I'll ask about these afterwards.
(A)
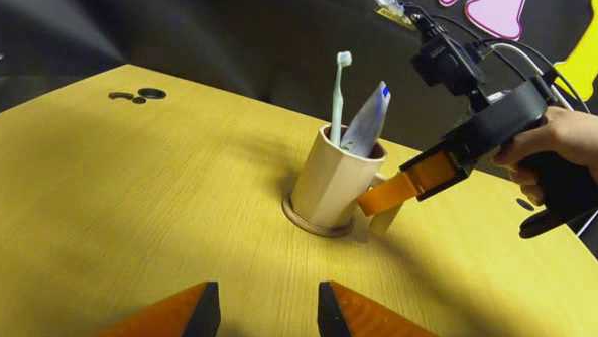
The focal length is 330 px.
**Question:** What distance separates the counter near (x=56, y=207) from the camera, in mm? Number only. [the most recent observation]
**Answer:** 237

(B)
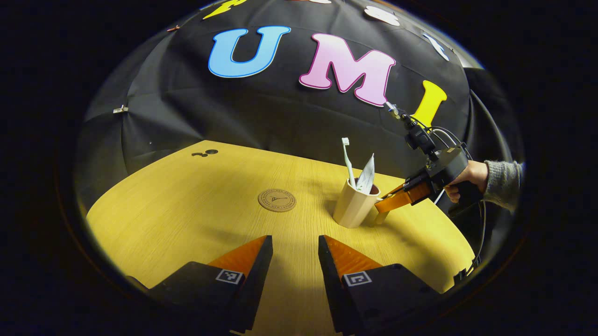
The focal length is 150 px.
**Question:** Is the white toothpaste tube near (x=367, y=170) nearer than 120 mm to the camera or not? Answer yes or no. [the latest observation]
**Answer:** No.

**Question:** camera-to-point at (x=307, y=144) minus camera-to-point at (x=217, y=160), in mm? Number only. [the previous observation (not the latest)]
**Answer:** 155

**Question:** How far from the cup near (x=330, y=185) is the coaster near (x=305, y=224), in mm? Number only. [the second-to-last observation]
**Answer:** 60

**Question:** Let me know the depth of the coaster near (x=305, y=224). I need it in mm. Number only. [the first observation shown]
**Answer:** 355

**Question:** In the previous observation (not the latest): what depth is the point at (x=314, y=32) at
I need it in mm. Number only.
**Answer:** 563

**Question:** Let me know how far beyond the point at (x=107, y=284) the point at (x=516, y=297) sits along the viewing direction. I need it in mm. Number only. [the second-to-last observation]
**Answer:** 136

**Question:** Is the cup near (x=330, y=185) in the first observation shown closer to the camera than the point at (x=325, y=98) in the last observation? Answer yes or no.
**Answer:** Yes.

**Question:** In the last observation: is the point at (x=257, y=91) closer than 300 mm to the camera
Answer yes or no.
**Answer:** No.

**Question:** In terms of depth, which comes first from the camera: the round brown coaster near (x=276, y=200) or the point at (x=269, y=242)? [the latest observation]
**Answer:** point at (x=269, y=242)

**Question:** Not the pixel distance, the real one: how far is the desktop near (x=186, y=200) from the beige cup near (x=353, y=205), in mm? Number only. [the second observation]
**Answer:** 358

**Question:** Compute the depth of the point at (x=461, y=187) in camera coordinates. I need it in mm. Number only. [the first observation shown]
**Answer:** 624

